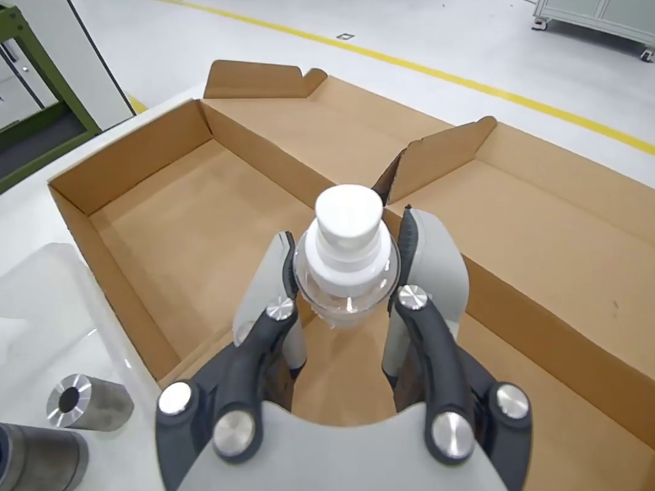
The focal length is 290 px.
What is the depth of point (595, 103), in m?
1.58
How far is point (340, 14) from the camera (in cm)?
260.4
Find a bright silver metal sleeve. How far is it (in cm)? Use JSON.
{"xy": [90, 402], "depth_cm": 20.6}
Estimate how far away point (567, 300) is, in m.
0.21
